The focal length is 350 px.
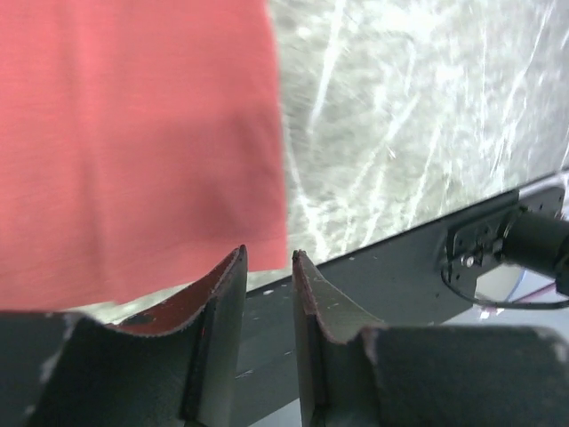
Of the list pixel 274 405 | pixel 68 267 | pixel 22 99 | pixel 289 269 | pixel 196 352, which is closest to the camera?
pixel 196 352

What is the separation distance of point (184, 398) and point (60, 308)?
17.5 centimetres

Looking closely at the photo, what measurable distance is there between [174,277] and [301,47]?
171 mm

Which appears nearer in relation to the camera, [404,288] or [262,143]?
[262,143]

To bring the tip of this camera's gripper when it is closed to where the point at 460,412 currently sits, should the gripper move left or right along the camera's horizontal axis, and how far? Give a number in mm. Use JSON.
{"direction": "right", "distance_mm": 21}

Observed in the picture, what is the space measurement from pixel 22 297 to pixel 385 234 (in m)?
0.264

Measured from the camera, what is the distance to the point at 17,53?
16.1 cm

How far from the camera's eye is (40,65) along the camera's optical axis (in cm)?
16.6

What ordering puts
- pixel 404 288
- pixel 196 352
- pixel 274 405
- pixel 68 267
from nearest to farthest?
pixel 196 352
pixel 68 267
pixel 274 405
pixel 404 288

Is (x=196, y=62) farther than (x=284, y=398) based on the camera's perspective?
No

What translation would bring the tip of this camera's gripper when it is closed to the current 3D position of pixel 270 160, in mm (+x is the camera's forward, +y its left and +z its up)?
(87, 3, 55)

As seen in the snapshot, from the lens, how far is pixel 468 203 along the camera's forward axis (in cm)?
35.1

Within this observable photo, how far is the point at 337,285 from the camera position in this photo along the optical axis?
29.5 centimetres

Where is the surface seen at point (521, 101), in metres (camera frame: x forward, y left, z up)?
(0.347, -0.240, 0.115)

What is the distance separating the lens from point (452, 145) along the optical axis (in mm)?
316

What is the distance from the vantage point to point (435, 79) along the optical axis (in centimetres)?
28.5

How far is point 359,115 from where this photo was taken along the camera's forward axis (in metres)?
0.260

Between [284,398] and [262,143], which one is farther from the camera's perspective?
[284,398]

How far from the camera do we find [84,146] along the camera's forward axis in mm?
183

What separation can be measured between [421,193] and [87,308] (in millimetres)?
277

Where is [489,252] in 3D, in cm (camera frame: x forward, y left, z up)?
(37.1, -22.2, -3.9)

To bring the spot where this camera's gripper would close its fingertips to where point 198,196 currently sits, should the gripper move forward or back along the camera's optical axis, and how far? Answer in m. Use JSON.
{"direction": "forward", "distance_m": 0.071}

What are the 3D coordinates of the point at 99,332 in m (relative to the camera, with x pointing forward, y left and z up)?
(0.039, 0.021, -0.013)

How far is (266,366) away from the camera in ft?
0.917

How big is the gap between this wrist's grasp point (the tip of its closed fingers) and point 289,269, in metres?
0.122

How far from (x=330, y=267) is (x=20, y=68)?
0.233 meters

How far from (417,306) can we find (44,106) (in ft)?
1.140
